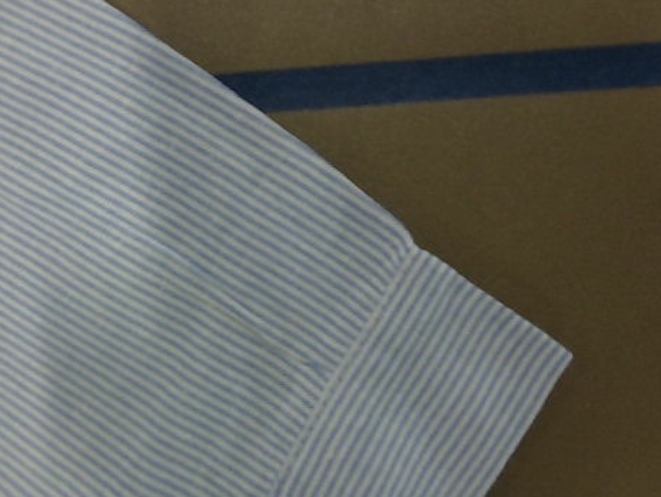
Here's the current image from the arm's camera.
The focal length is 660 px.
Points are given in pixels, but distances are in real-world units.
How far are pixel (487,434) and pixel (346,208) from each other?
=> About 2.4 inches.
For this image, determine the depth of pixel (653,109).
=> About 6.2 inches.
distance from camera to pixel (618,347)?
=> About 6.2 inches.
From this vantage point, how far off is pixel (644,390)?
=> About 6.2 inches.
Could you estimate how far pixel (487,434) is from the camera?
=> About 6.1 inches.
